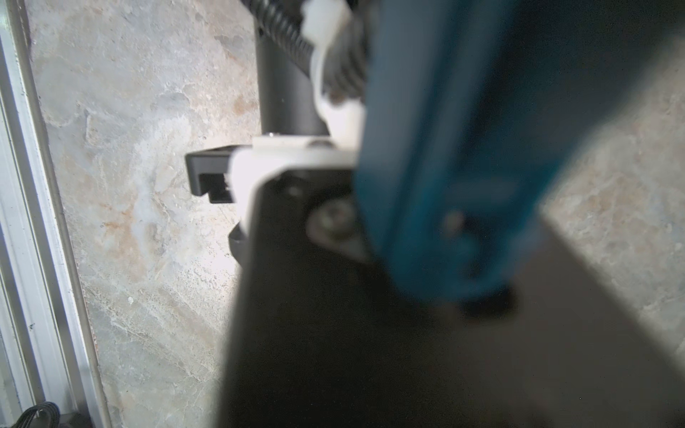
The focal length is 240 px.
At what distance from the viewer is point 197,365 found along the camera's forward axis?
0.591 ft

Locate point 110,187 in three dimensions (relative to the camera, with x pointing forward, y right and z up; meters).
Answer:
(0.164, -0.151, 0.026)

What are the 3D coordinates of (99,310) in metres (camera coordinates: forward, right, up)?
(0.175, -0.170, -0.057)

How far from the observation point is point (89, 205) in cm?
16.6

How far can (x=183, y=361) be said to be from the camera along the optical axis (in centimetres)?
18.0

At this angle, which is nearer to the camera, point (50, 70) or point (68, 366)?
point (50, 70)

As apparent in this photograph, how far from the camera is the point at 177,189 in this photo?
0.17 meters

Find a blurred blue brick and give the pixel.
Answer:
[444,148]

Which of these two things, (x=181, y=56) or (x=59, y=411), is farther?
(x=59, y=411)

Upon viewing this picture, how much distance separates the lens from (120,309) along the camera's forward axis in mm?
175

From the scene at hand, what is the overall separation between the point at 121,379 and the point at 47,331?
6.1cm

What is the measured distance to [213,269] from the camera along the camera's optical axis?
0.17 metres

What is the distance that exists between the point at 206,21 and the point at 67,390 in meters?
0.27

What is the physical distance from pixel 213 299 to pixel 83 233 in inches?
3.91

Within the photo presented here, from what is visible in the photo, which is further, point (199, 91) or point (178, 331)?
point (178, 331)

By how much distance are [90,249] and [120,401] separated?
0.11 meters

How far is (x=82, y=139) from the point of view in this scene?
6.32 inches

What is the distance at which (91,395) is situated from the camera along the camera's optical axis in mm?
181
